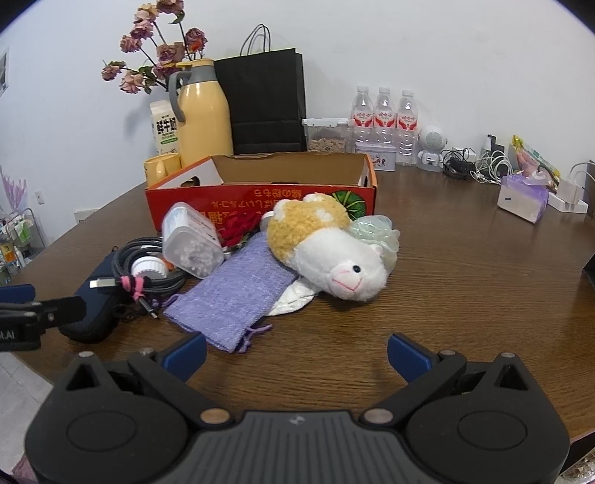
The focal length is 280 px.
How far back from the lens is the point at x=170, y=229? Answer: From where the picture was taken, the point at x=170, y=229 is about 26.2 cm away.
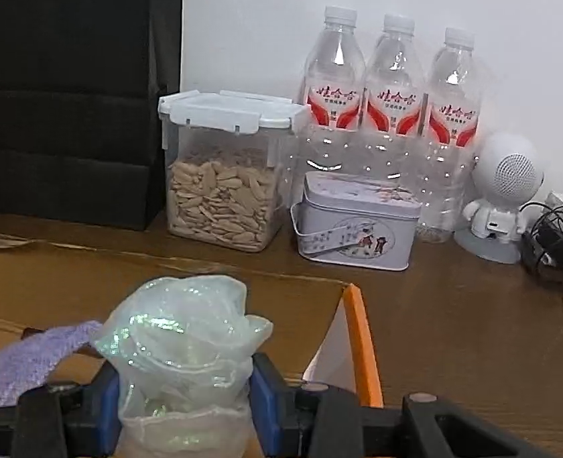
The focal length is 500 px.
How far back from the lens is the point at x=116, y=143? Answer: From where the picture was taken, the point at x=116, y=143 is about 43.0 cm away.
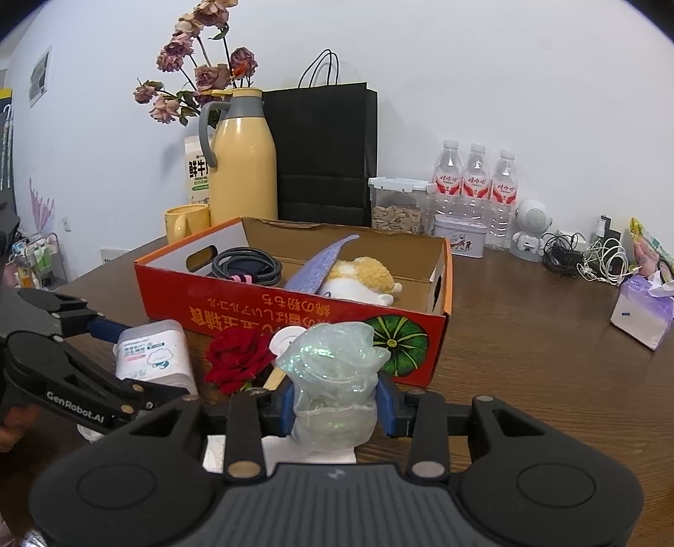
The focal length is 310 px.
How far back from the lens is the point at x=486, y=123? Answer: From where the picture was taken, the point at x=486, y=123 is about 54.5 cm away.
